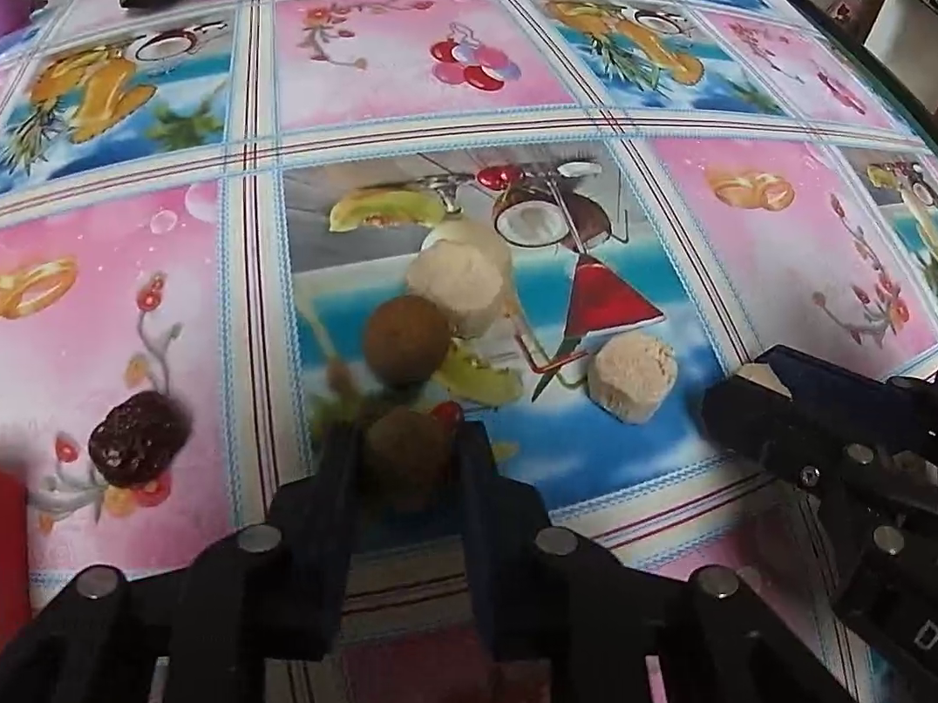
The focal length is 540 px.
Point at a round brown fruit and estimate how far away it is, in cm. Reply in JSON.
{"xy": [406, 339], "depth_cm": 12.8}
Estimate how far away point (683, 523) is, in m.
0.117
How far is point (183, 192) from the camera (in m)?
0.174
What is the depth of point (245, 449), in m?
0.127
